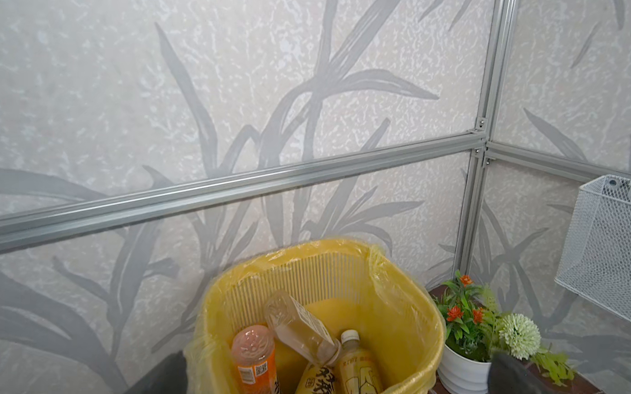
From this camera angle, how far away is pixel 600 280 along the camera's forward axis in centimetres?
51.3

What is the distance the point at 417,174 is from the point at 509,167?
217 millimetres

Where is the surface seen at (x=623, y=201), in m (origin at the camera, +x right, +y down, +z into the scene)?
(0.512, 0.007, 0.471)

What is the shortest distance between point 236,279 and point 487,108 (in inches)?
24.96

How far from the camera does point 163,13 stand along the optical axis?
1.299ft

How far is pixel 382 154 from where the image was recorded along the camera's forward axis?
0.600 metres

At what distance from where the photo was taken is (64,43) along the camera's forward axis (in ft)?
1.207

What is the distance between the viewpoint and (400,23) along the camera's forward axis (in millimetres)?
540

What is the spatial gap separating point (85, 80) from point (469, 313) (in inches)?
25.29

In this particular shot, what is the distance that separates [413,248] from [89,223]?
0.645 m

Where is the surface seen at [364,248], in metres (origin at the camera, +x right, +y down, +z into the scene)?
(0.075, 0.073, 0.457)

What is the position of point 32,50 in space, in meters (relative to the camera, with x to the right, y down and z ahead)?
(-0.309, -0.150, 0.359)

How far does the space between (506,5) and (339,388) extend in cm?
73.8

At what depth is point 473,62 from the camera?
64.3cm

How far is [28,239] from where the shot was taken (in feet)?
1.301

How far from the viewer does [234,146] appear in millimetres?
488

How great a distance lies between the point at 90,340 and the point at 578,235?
2.697 feet

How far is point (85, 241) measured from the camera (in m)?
0.442

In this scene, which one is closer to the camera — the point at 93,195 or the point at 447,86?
the point at 93,195

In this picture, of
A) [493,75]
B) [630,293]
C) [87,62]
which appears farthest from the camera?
[493,75]

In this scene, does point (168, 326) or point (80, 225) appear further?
point (168, 326)

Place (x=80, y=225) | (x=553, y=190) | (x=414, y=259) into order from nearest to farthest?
(x=80, y=225)
(x=553, y=190)
(x=414, y=259)

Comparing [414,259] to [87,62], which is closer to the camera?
[87,62]
